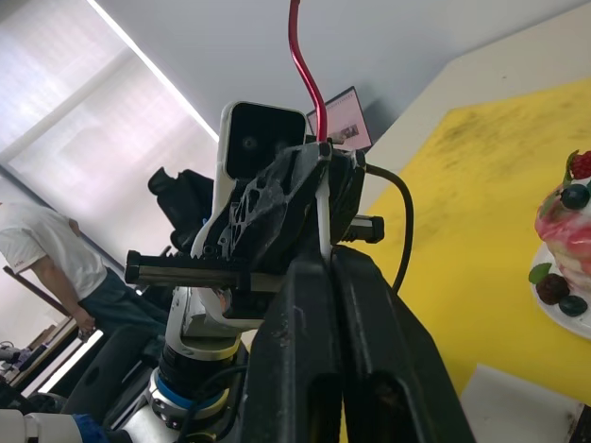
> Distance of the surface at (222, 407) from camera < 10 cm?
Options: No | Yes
No
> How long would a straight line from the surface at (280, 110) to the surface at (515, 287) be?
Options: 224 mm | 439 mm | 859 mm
224 mm
